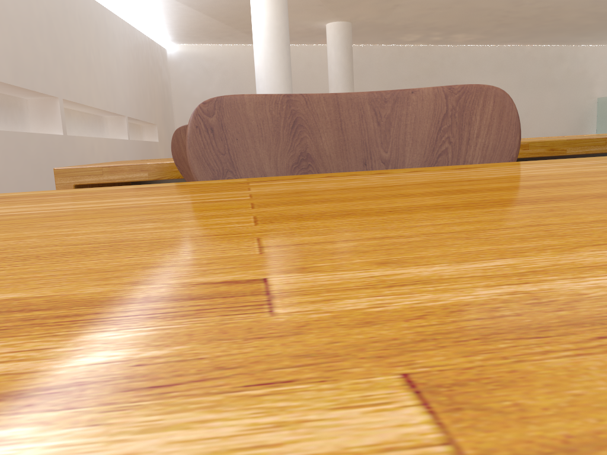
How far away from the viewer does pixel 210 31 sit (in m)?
8.91

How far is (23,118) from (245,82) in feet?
22.9

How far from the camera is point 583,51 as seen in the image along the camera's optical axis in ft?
35.9

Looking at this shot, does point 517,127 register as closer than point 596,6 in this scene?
Yes

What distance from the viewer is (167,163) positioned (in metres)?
1.44

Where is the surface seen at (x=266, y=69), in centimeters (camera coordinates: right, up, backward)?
(-42, 180, -599)

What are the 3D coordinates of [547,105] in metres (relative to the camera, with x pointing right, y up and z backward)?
(5.11, 2.56, -11.01)

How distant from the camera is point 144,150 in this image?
687 centimetres

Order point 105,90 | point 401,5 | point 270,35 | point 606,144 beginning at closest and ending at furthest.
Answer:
point 606,144, point 105,90, point 270,35, point 401,5

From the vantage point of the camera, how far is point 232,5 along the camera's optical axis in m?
7.46

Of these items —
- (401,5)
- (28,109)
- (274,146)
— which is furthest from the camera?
(401,5)

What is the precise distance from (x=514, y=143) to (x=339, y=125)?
0.21m

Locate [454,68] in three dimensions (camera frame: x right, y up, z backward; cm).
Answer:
(307, 323, -1067)

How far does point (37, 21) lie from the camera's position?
3.41m

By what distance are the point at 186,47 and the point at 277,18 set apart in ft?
15.3

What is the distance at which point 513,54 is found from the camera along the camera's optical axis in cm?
1077

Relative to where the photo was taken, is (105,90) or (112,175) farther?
(105,90)

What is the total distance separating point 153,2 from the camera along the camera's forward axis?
23.4 feet

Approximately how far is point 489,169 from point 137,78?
6945mm

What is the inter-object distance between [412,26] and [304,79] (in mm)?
2315

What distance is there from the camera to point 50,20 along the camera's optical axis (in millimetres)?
3644

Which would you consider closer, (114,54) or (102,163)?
(102,163)

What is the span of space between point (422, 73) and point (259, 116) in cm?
1073
